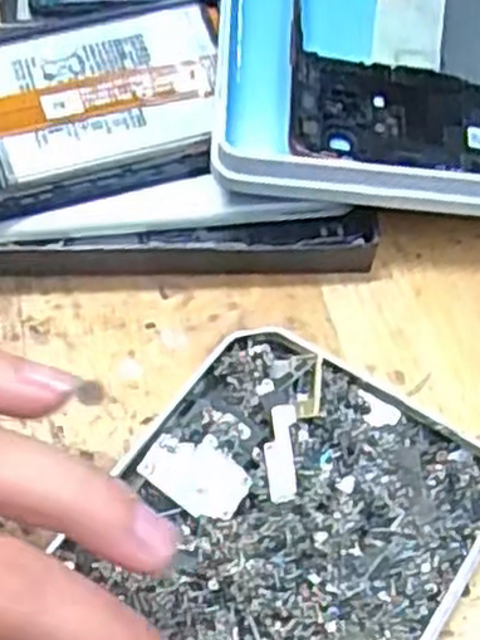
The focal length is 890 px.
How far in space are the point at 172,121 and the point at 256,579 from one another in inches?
5.91

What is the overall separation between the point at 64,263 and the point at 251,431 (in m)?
0.081

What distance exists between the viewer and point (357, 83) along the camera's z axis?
29.2 cm

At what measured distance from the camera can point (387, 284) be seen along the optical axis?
11.50 inches

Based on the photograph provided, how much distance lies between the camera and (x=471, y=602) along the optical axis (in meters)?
0.234

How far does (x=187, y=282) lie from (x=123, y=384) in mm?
41

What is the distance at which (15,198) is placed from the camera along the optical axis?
0.918 feet

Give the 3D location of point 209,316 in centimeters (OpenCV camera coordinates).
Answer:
(-1.0, 0.0, 28.2)

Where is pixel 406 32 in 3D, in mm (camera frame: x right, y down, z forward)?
(55, -93, 307)

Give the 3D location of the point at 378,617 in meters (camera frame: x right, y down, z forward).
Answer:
(0.037, 0.078, 0.224)

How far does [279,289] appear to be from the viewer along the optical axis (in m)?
0.289

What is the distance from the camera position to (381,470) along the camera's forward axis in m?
0.241

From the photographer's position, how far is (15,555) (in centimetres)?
16.5

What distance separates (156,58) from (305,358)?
0.117m

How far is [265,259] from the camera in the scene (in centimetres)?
28.5

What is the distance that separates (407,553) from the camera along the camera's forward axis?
232 mm
